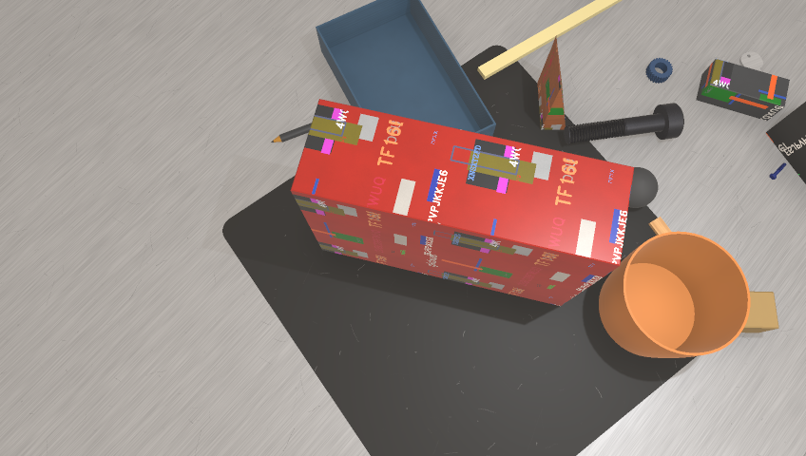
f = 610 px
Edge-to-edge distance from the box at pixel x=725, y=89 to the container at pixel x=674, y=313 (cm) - 19.8 centimetres
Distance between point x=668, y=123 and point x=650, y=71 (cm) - 7.9 centimetres
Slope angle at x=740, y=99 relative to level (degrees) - 89°
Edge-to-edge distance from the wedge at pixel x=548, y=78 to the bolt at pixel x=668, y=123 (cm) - 0.6 centimetres
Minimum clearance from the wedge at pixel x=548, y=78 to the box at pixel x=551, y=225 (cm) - 11.1 centimetres
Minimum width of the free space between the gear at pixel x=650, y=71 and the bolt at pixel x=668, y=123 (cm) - 3.8 centimetres
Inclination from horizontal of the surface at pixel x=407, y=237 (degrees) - 90°
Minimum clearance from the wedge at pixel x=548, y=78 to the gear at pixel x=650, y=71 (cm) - 9.7 centimetres
